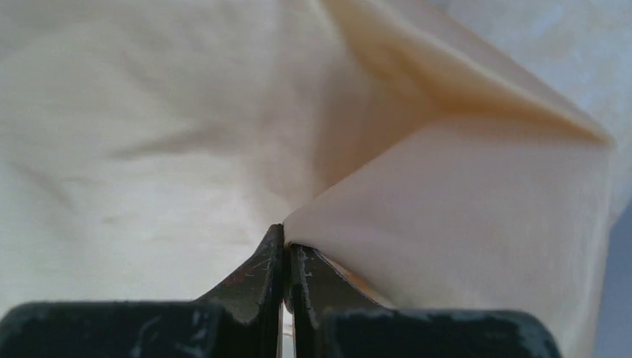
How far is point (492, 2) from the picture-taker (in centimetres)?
21.1

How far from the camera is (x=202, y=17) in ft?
0.526

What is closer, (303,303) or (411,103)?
(303,303)

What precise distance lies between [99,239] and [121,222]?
1.5 centimetres

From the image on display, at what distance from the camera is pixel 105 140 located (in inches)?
6.66

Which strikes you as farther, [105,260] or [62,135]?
[105,260]

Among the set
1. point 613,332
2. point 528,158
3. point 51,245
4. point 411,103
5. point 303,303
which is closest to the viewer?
point 303,303

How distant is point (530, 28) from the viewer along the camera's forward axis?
230 millimetres

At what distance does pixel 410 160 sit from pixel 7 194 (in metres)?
0.209

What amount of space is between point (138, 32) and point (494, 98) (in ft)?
0.658

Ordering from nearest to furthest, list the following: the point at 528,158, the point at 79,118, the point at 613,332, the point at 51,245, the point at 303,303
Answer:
the point at 303,303 < the point at 79,118 < the point at 51,245 < the point at 528,158 < the point at 613,332

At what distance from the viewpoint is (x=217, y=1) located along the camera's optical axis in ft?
0.523

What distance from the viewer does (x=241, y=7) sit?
6.47 inches

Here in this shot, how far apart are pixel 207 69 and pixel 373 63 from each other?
0.088 m

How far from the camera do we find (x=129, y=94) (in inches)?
6.45

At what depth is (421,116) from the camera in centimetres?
23.0

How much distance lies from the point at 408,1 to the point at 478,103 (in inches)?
3.14

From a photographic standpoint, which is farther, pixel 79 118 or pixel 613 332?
pixel 613 332

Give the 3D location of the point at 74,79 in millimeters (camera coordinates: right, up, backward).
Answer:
(-104, 43, -153)

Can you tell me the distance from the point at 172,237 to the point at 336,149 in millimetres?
107

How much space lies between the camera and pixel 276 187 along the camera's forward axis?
0.216m

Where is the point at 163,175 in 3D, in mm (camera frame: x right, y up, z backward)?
(-79, 2, -187)

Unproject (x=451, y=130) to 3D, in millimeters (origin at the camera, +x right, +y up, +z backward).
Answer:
(84, 30, -234)
